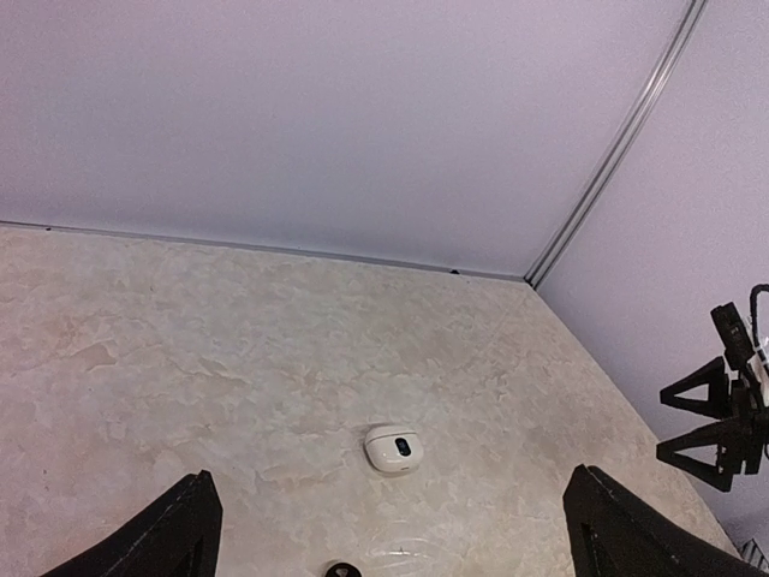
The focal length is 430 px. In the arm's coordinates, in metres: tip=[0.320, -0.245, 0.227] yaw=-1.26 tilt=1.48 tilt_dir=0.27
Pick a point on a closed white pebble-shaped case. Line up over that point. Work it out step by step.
Closed white pebble-shaped case: pixel (393, 448)
Going straight down, the gripper lands: below the image
Gap right in the image: about 0.094 m
Gap up in the image: about 0.176 m
Image right, in the arm's axes = (cos(yaw), sin(yaw)) = (cos(-1.26), sin(-1.26)) = (0.306, -0.952)
Image up, in the arm's axes = (-sin(yaw), cos(yaw)) = (0.952, 0.306)
Move = gap right * image right + gap up * image up = 0.094 * (0.306, -0.952) + 0.176 * (0.952, 0.306) = (0.196, -0.036) m
Target = tip + move = (0.320, -0.245) + (0.196, -0.036) = (0.516, -0.281) m
Distance to move = sqrt(0.196^2 + (-0.036)^2) = 0.199 m
Lined up before moving (within 0.02 m)? 0.199 >= 0.02, so no
